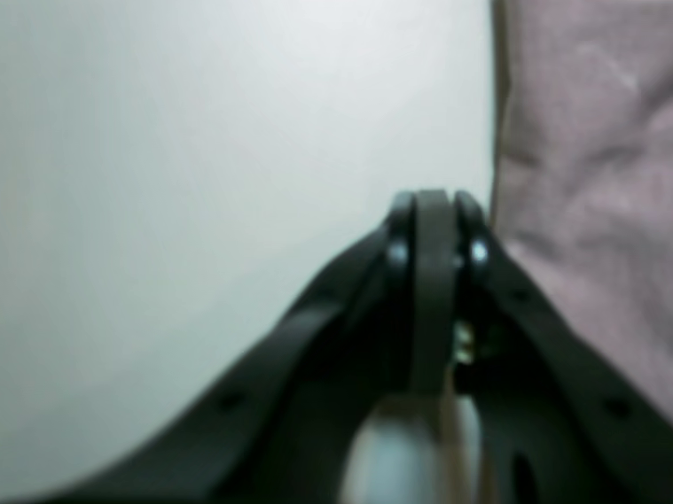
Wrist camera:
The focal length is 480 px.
camera range to the point at 426,114 (mm): 119
depth to the t-shirt at 645,194 (mm): 117
measured depth of the point at 515,67 (mm): 115
depth of the point at 665,94 (mm): 115
the t-shirt at 645,194 → the point at 153,150 length (mm): 124
the point at 74,360 depth (mm): 125
